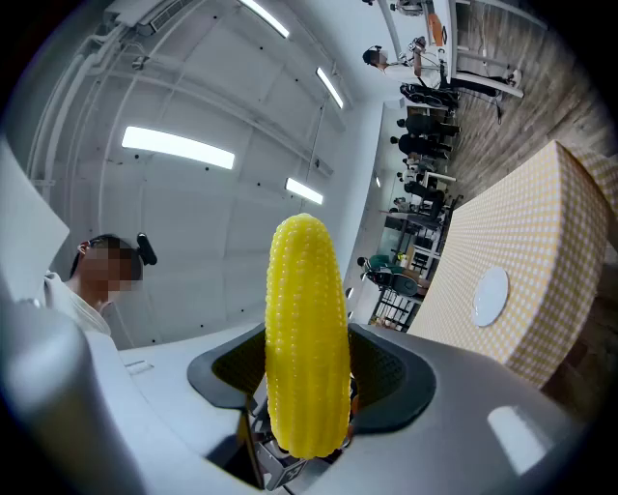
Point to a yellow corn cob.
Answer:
(306, 334)

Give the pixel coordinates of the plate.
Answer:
(489, 295)

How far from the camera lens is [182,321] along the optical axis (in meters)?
2.096

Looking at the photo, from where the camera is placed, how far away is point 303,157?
3067 mm

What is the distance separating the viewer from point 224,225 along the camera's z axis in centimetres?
246.6

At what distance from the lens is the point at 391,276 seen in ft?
7.370

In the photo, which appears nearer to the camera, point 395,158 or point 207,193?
point 207,193

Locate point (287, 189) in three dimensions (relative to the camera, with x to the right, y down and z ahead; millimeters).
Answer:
(-363, -1016, 2285)

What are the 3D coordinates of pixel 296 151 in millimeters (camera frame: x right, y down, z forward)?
(-271, -2183, 2836)

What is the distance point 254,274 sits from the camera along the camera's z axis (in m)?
3.399

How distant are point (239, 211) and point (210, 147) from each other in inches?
59.01

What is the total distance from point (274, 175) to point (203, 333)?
3773 millimetres

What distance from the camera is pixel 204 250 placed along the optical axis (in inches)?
90.01

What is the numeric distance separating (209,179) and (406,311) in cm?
526.6

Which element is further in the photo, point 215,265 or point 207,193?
point 215,265

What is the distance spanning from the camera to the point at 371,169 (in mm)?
3534

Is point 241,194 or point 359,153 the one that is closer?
point 241,194

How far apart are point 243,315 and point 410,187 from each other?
15.769 ft

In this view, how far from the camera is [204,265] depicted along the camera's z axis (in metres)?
2.343
